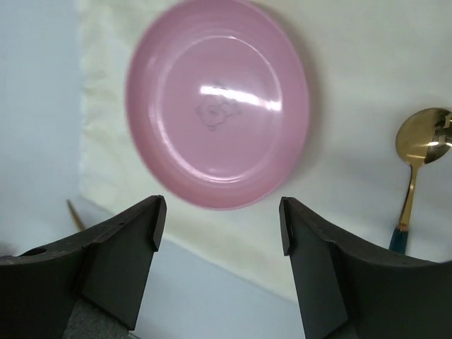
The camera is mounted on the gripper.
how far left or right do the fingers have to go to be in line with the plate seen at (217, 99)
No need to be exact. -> Left 1 cm.
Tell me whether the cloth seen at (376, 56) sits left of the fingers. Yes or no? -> No.
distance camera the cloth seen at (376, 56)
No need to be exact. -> Approximately 21 cm.
